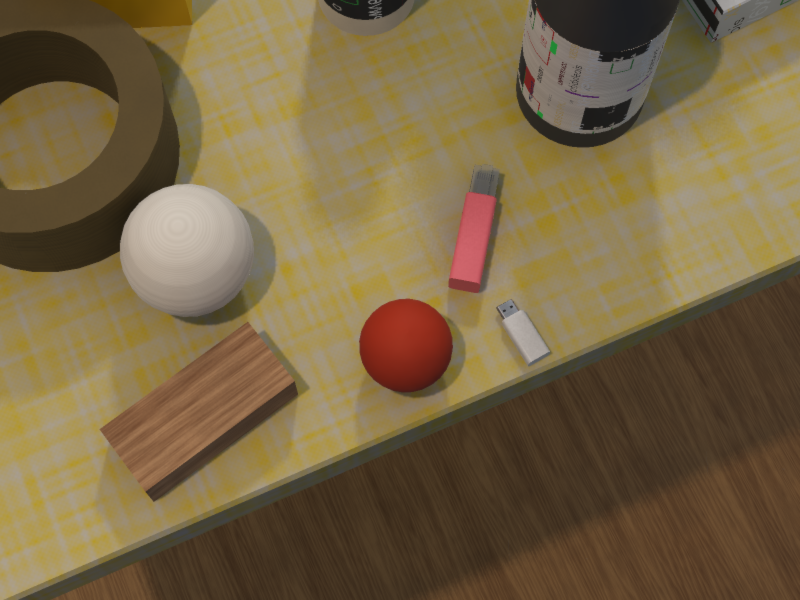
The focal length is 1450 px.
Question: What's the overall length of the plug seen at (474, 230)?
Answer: 6 cm

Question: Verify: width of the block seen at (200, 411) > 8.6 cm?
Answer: no

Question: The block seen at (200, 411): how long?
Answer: 8 cm

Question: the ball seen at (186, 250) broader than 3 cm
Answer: yes

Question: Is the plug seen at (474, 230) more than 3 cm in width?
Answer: no

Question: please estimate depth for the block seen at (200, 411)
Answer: 61 cm

